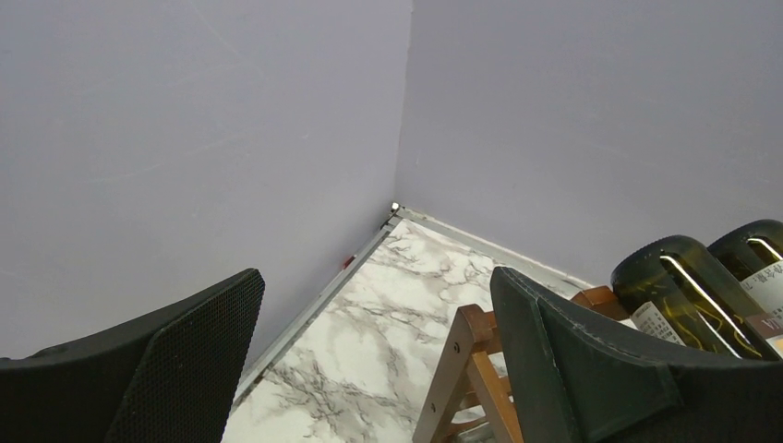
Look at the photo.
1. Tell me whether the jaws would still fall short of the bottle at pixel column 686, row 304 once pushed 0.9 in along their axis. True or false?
true
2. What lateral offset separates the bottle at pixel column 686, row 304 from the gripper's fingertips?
Around 8.1 in to the right.
